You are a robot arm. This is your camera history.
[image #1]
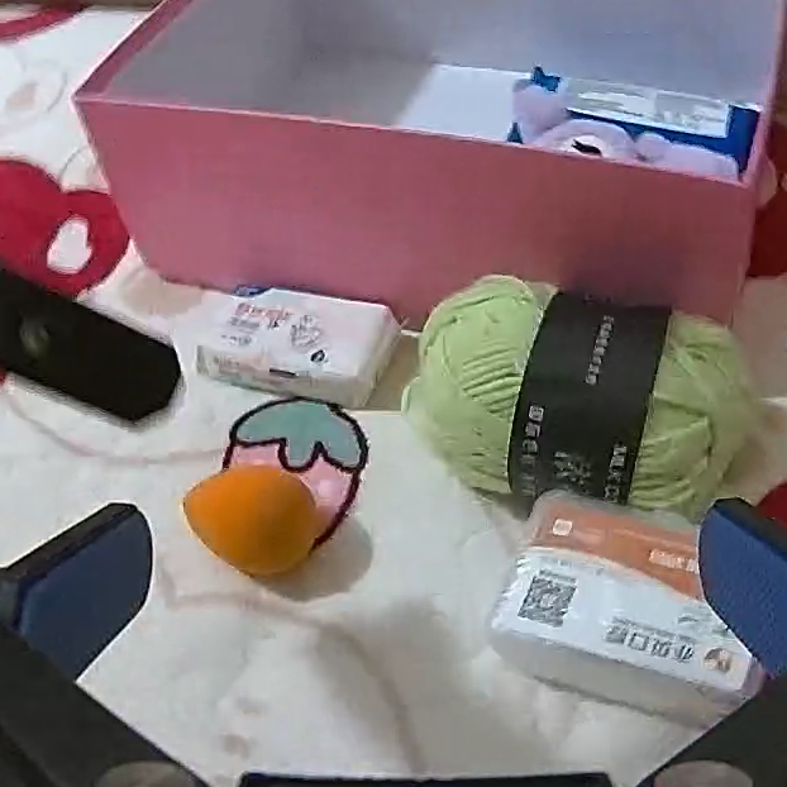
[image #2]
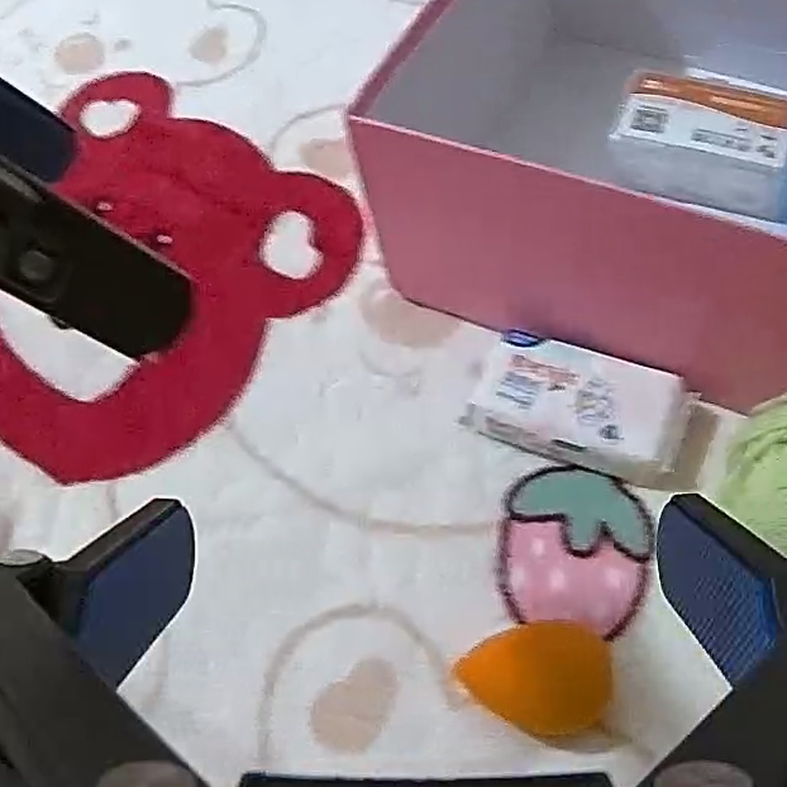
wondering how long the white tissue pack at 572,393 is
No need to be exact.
~8 centimetres
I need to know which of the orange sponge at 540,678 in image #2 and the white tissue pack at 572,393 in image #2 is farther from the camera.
the white tissue pack
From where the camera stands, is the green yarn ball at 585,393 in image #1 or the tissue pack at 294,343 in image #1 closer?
the green yarn ball
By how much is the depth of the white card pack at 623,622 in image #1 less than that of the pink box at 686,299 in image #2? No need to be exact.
6 centimetres
